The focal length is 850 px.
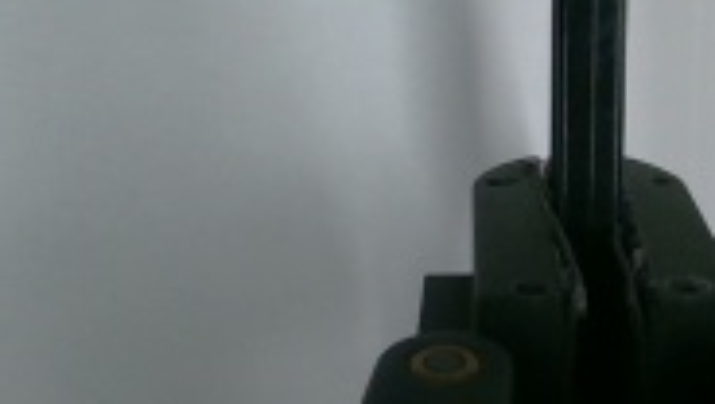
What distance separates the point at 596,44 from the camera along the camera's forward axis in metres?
0.081

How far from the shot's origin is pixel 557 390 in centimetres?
7.6

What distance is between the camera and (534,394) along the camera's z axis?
76mm

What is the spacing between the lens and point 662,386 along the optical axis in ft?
0.240

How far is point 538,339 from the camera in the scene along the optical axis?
0.076m

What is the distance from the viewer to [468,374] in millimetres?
71

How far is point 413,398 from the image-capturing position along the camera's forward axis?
6.9 cm

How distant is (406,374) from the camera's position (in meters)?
0.071
